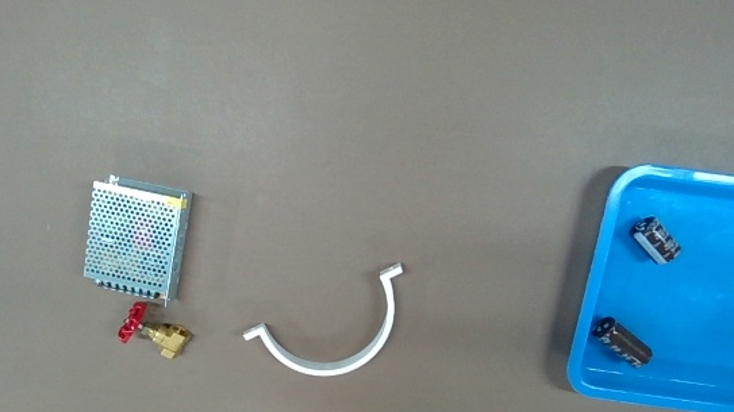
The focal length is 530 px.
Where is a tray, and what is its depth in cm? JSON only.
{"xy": [688, 307], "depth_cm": 59.7}
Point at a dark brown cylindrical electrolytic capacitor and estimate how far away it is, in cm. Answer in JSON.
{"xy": [610, 331], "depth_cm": 57.8}
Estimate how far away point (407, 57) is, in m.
0.56
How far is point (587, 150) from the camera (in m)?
0.57
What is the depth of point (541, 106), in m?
0.56
